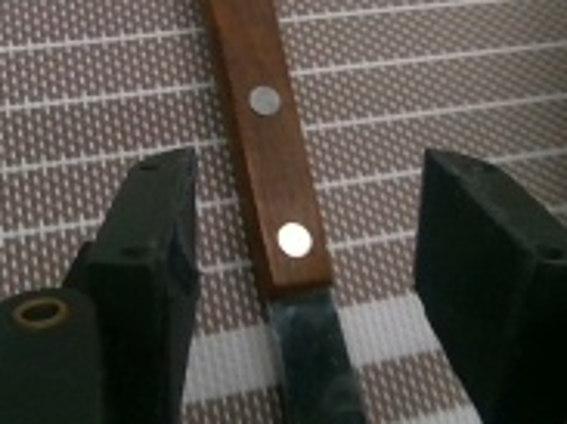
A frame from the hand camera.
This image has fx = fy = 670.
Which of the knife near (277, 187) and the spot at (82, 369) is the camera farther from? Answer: the knife near (277, 187)
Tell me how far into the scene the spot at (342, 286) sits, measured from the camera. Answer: roughly 13.5 centimeters
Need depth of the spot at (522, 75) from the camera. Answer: roughly 15.6 centimeters
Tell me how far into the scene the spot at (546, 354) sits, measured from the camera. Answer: roughly 7.8 centimeters
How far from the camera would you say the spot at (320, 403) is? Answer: roughly 12.2 centimeters
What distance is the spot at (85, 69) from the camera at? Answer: roughly 13.8 centimeters
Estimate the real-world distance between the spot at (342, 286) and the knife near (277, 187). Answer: roughly 2.4 centimeters
